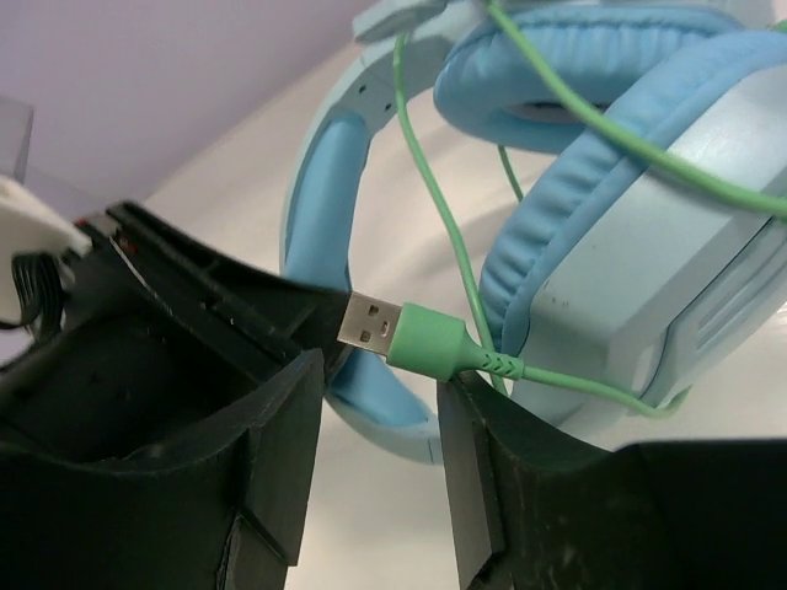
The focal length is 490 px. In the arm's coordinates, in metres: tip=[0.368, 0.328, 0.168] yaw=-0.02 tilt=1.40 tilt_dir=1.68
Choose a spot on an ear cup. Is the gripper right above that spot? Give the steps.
Ear cup: pixel (493, 97)
Where the gripper would land: (547, 435)
Error right in the picture ≈ 0.045 m, after correcting for the viewing angle (in raw pixels, the point is left of the landing spot)
Error up in the picture ≈ 0.092 m
Picture right, in the arm's axes = (cos(yaw), sin(yaw)) = (cos(-0.02), sin(-0.02)) = (1.000, -0.020)
Picture up, in the arm's axes = (-sin(yaw), cos(yaw)) = (0.020, 1.000)
Move = error right × picture right + error up × picture up = 0.045 × (1.000, -0.020) + 0.092 × (0.020, 1.000) = (0.047, 0.091) m
Target = tip + move = (0.368, 0.328) + (0.047, 0.091) = (0.415, 0.419) m
Length of the move = √(0.047² + 0.091²) = 0.102 m
Lined up (within 0.02 m)? 0.102 ≥ 0.02, so no
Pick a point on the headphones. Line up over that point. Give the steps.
Headphones: pixel (624, 279)
Where the gripper would land: (547, 435)
Error right in the picture ≈ 0.074 m
Error up in the picture ≈ -0.002 m
Picture right, in the arm's axes = (cos(yaw), sin(yaw)) = (cos(-0.02), sin(-0.02)) = (1.000, -0.020)
Picture up, in the arm's axes = (-sin(yaw), cos(yaw)) = (0.020, 1.000)
Move = error right × picture right + error up × picture up = 0.074 × (1.000, -0.020) + (-0.002) × (0.020, 1.000) = (0.074, -0.003) m
Target = tip + move = (0.368, 0.328) + (0.074, -0.003) = (0.442, 0.325) m
Length of the move = √(0.074² + (-0.003)²) = 0.074 m
Lined up to begin with (within 0.02 m)? 0.074 ≥ 0.02, so no
